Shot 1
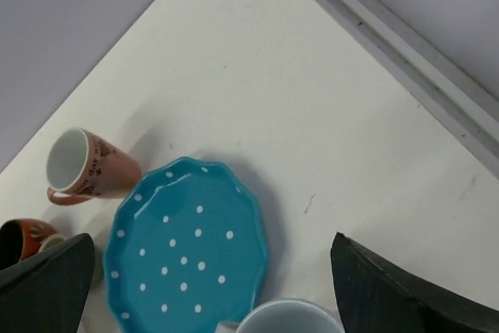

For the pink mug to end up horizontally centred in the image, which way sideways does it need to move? right
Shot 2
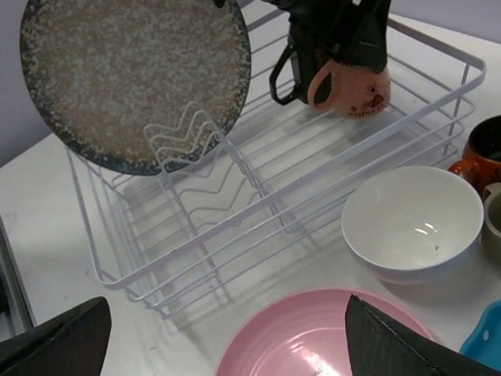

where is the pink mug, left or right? right
